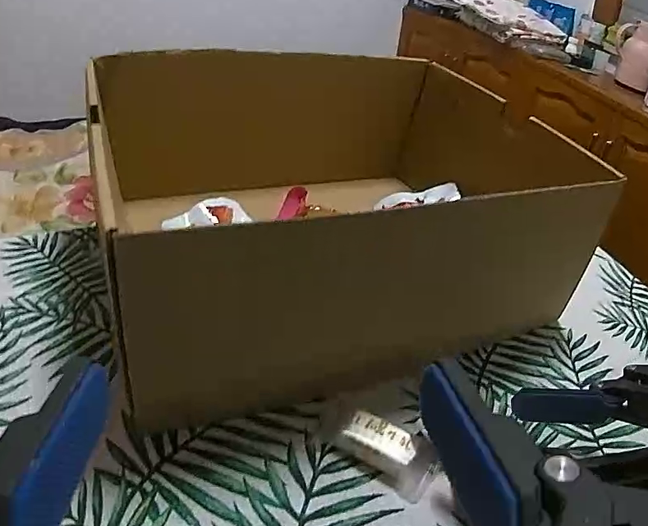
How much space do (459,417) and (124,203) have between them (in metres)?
0.354

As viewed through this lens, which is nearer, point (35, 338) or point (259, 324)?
point (259, 324)

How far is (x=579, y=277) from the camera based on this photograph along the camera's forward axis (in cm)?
33.0

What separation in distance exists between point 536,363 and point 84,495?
283 millimetres

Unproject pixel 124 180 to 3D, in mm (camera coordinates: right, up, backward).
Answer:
(-159, 66, -378)

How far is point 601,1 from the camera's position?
157.7 cm

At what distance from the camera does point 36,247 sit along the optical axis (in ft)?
1.059

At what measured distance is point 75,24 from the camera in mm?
1533

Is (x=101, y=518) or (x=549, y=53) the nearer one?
(x=101, y=518)

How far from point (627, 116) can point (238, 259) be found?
1487 mm

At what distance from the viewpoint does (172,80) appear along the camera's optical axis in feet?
1.150

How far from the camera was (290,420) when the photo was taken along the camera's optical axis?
254mm

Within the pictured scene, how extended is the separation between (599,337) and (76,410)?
371mm

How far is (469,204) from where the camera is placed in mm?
215

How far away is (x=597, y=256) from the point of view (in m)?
0.451

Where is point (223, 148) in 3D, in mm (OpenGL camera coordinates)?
(-82, 94, -402)

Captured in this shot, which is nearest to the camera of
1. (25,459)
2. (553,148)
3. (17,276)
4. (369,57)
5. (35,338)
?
(25,459)
